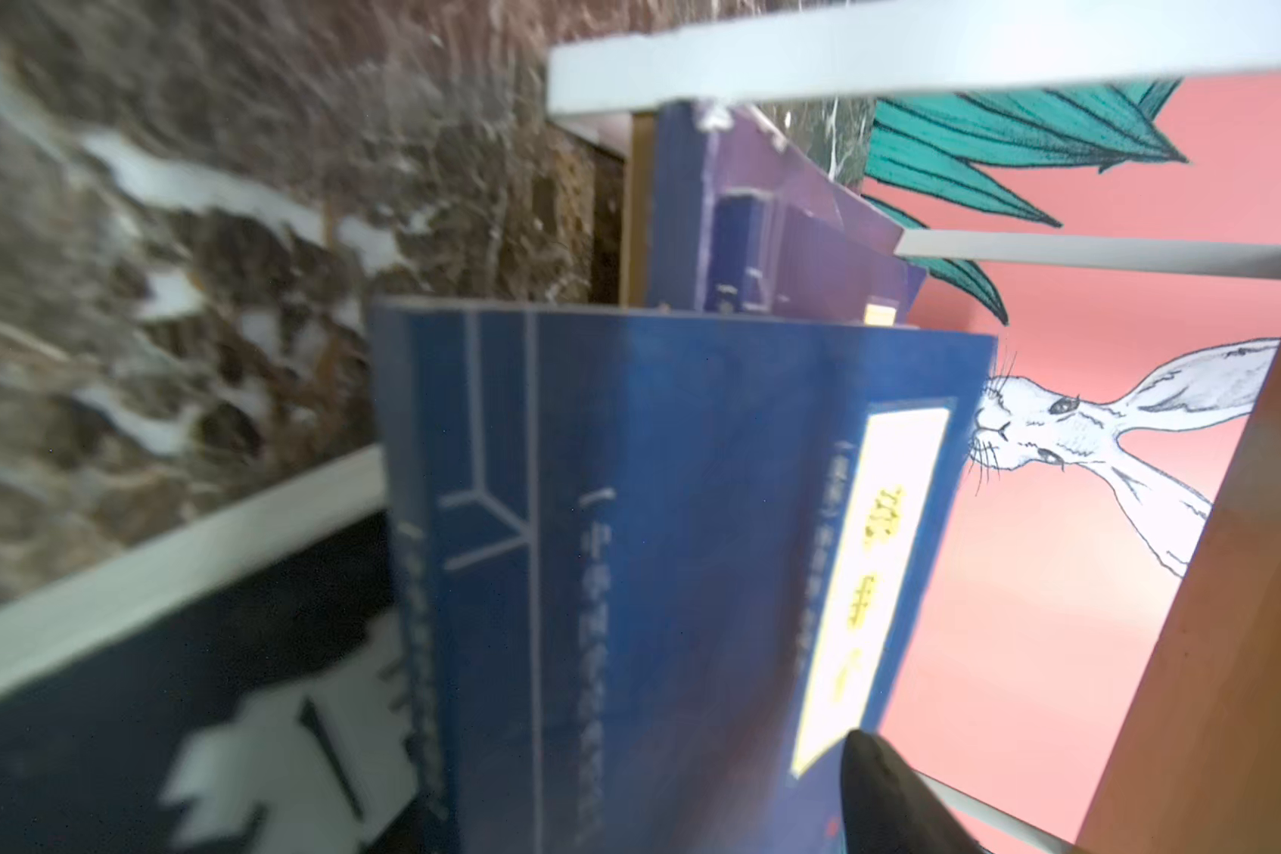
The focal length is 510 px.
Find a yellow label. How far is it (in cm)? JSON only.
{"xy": [906, 433], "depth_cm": 11.3}
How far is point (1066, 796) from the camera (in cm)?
41.8
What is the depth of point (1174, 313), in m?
0.323
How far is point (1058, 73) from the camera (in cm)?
6.8
